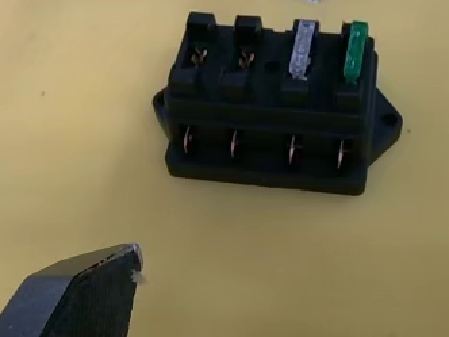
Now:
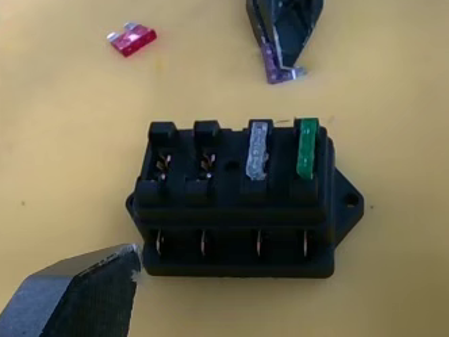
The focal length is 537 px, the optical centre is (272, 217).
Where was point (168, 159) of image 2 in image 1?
[204, 53]
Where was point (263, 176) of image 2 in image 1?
[305, 77]
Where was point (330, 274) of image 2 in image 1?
[361, 191]
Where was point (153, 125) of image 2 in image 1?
[192, 15]
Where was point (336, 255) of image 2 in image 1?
[368, 173]
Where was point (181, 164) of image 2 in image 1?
[218, 59]
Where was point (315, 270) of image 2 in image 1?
[347, 185]
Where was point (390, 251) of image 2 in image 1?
[424, 174]
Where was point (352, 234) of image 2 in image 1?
[386, 155]
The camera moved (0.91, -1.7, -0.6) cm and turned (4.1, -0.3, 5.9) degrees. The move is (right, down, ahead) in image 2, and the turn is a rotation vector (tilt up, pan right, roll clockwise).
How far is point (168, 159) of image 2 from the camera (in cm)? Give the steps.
Same point in image 1: (204, 53)
Lens distortion: small
Corrected for the turn = (204, 53) rotated by (-4.1, 0.3, -5.9) degrees = (194, 102)
Disparity in y = 102 - 159 = -57 px
Pixels from centre = 102 - 217 = -115 px
Depth = (focal length * move down - pixels from centre * move ahead) / disparity = (537 * (-1.7) - (-115) * (-0.6)) / (-57) = (-912.9 - 69) / (-57) = -981.9 / (-57) = 17.2 cm
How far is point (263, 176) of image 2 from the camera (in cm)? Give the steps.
Same point in image 1: (305, 77)
Lens distortion: small
Corrected for the turn = (305, 77) rotated by (-4.1, 0.3, -5.9) degrees = (295, 115)
Disparity in y = 115 - 176 = -61 px
Pixels from centre = 115 - 217 = -102 px
Depth = (focal length * move down - pixels from centre * move ahead) / disparity = (537 * (-1.7) - (-102) * (-0.6)) / (-61) = (-912.9 - 61.2) / (-61) = -974.1 / (-61) = 16.0 cm
